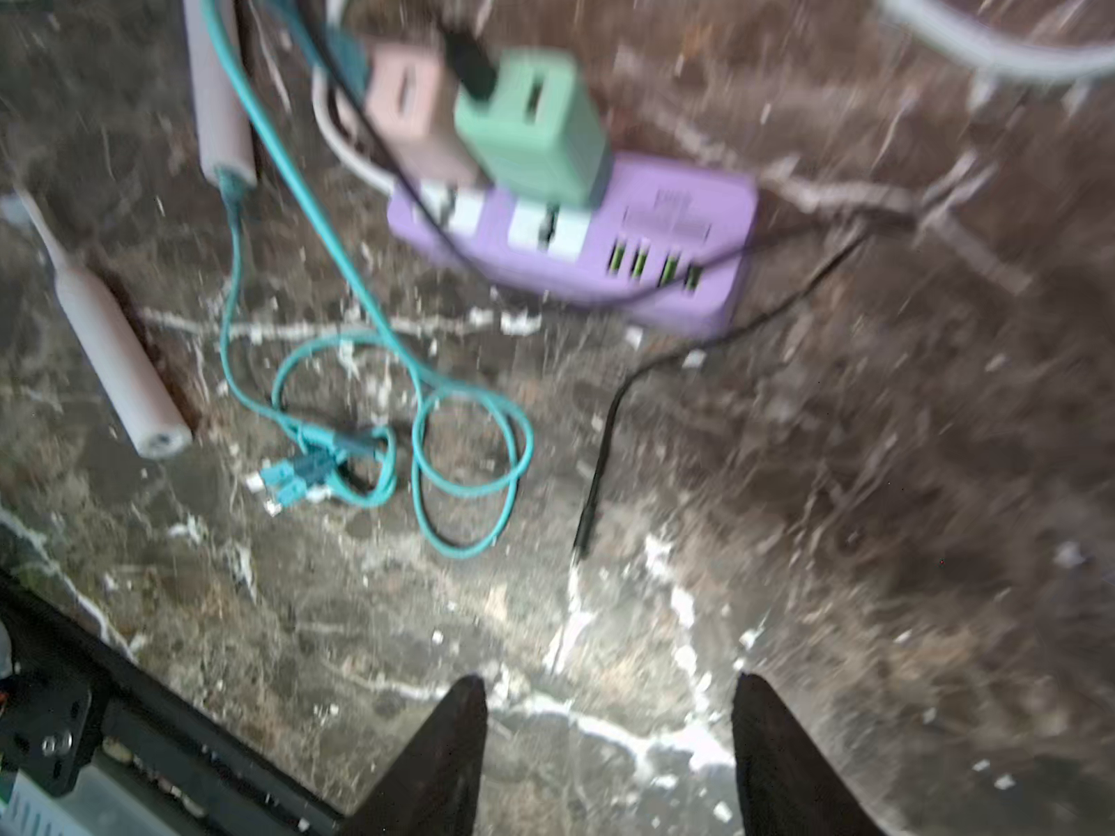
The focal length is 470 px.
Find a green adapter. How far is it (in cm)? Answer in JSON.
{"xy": [533, 122], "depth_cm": 14.8}
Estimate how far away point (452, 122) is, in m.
0.17
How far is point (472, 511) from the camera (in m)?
0.23
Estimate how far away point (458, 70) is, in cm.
14.1
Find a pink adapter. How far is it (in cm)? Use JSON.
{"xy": [409, 100], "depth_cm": 15.8}
